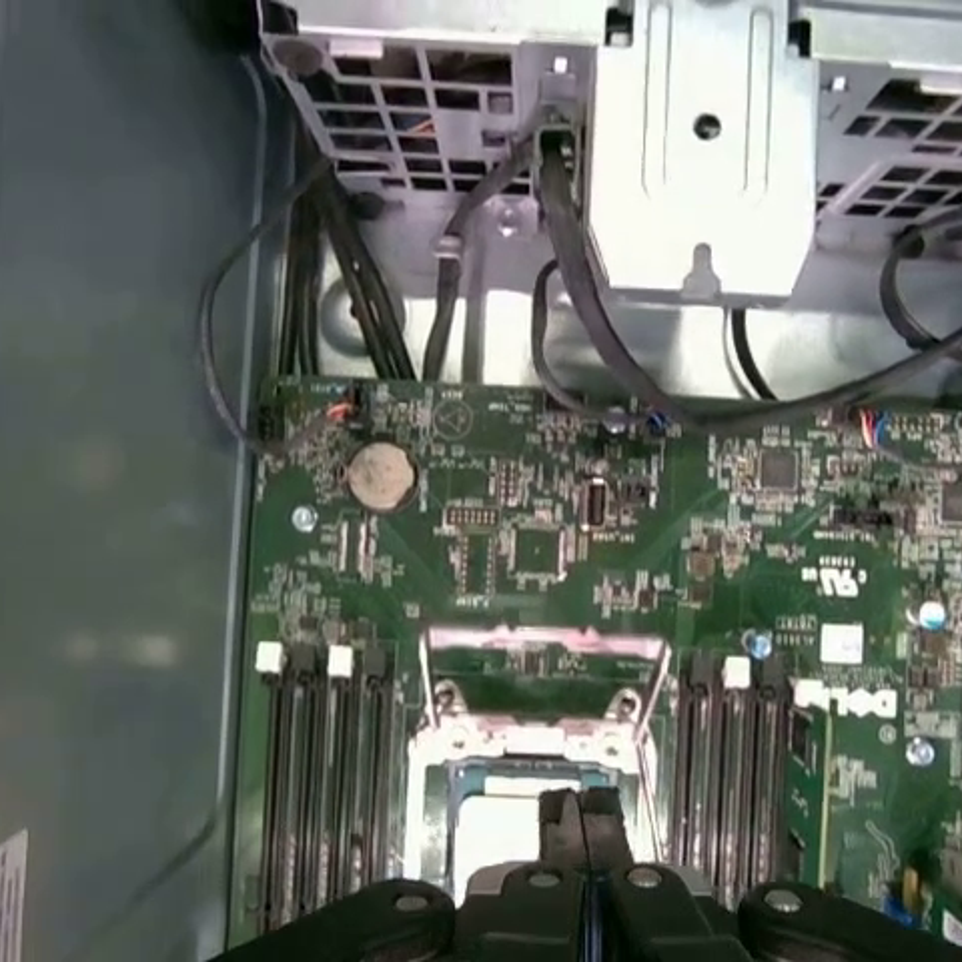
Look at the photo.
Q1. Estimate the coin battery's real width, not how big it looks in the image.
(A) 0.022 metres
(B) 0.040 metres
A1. A

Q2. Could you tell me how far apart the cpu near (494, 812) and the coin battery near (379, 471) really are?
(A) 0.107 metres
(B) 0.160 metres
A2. A

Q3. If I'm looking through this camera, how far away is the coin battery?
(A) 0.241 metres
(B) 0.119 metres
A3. A

